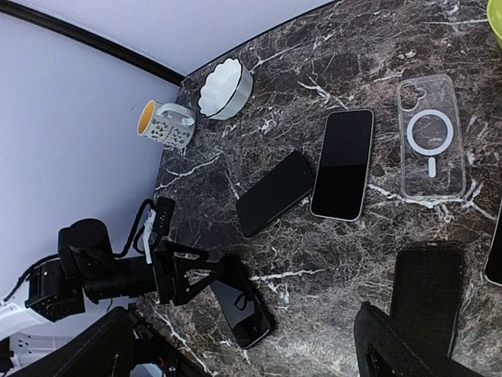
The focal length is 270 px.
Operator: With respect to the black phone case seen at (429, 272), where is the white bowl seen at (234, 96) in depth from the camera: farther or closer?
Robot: farther
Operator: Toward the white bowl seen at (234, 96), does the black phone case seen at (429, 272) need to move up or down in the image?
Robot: up
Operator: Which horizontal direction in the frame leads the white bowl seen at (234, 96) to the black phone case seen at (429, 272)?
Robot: right
